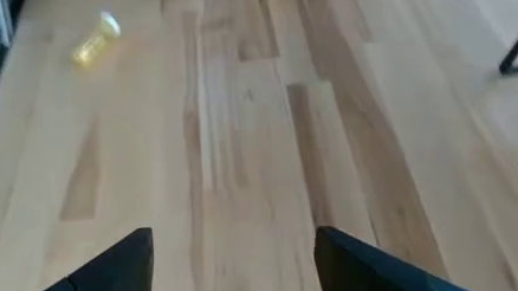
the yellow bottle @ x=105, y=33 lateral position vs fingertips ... 12.4 cm to the left.
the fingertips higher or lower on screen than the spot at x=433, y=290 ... Higher.
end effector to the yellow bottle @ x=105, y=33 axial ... 37.0 cm.
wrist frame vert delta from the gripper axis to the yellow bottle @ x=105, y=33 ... 5.5 cm up.
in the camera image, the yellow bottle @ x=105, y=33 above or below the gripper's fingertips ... Above.
